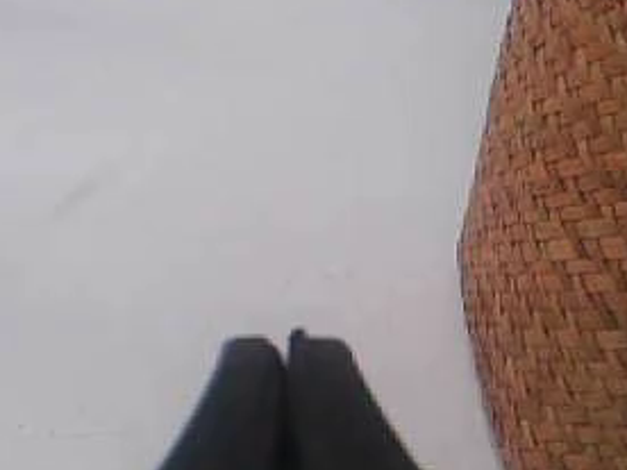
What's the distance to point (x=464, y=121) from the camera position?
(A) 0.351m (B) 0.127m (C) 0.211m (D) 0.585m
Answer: D
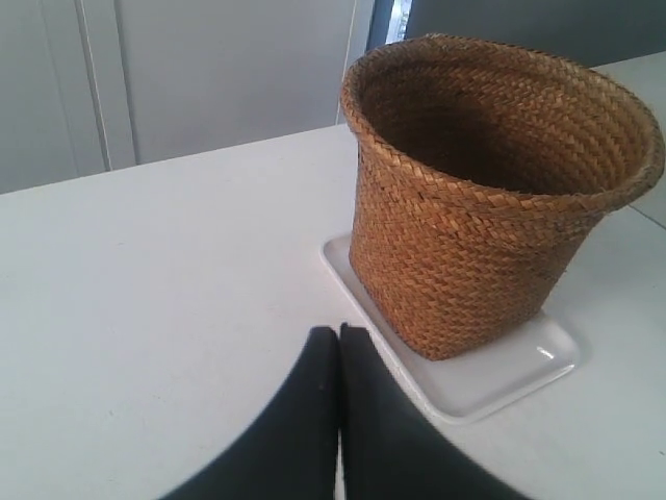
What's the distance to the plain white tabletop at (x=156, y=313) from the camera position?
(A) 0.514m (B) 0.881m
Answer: A
